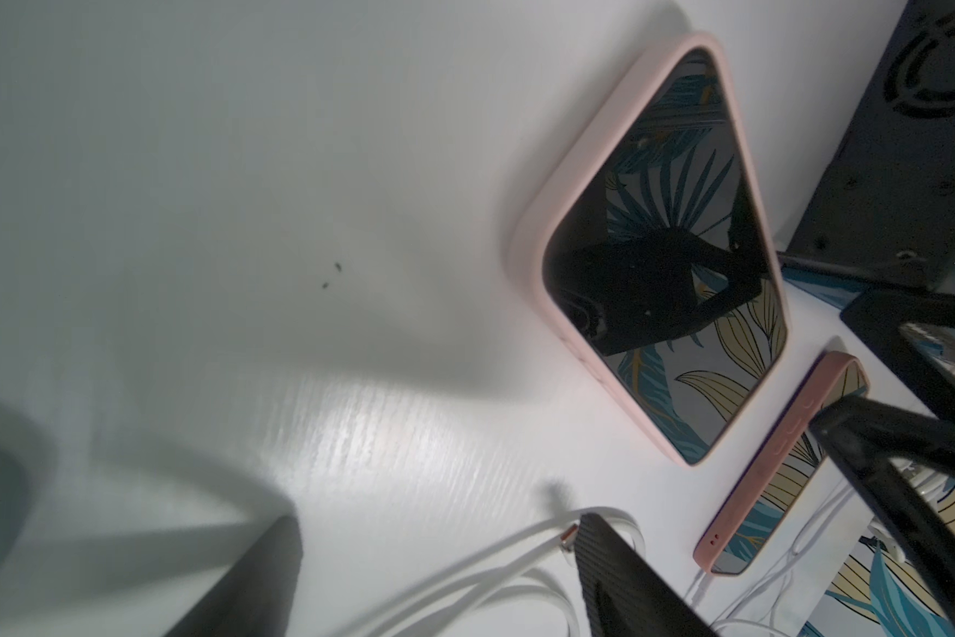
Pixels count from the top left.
Question: What about the pale-pink-cased phone seen at x=835, y=362, within 5 in of the jaw tips? Answer yes or no.
Answer: No.

